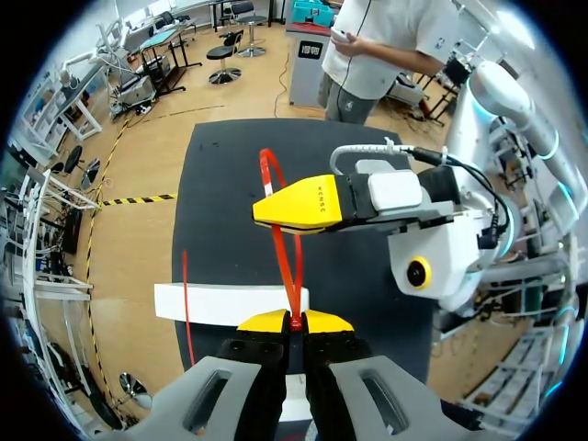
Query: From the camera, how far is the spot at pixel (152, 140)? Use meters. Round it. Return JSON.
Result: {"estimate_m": 1.3}
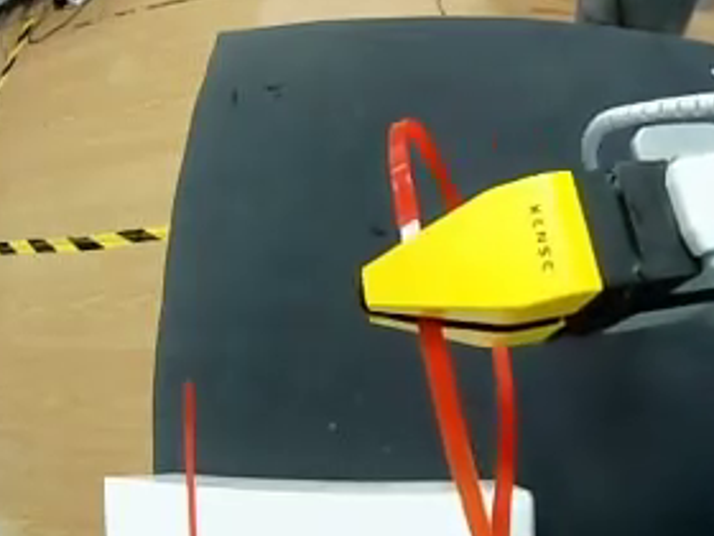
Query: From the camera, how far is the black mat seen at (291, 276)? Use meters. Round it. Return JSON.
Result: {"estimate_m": 0.5}
